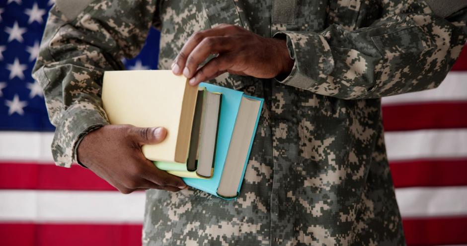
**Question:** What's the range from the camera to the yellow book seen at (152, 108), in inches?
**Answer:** 39.4 in

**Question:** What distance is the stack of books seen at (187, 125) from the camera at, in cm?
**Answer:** 96.0 cm

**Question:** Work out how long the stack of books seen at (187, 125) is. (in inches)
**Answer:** 11.0 in

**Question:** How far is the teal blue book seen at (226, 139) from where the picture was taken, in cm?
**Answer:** 100.8 cm

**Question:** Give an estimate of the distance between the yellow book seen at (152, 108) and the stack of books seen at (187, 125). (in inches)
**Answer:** 3.1 in

